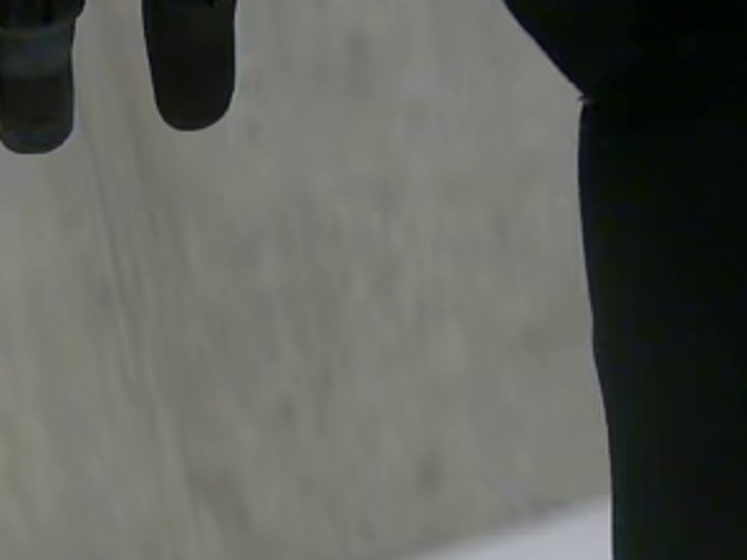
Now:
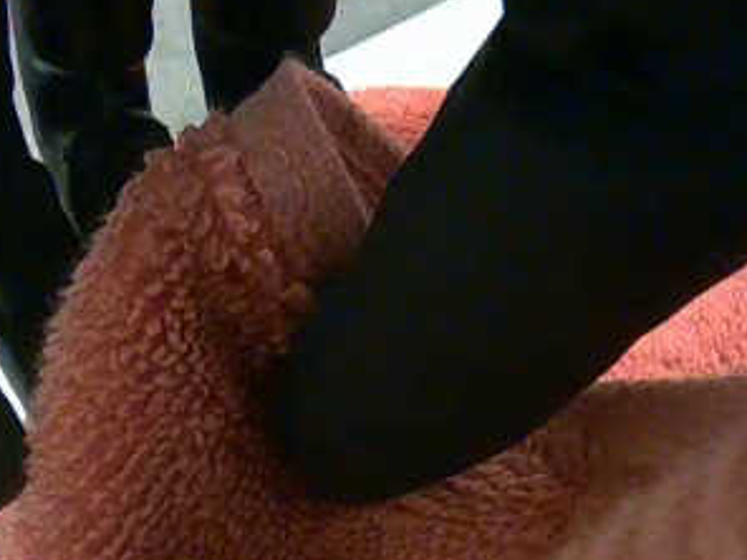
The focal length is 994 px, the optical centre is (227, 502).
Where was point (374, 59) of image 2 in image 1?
out of view
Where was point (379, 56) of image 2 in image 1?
out of view
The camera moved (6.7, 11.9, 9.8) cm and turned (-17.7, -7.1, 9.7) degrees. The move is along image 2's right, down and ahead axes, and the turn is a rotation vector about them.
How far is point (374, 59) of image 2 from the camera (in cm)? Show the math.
Match in image 1: out of view, so can't triangulate
Depth by eye ≈ 61.6 cm
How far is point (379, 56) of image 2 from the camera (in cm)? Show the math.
Match in image 1: out of view, so can't triangulate
Depth by eye ≈ 61.1 cm
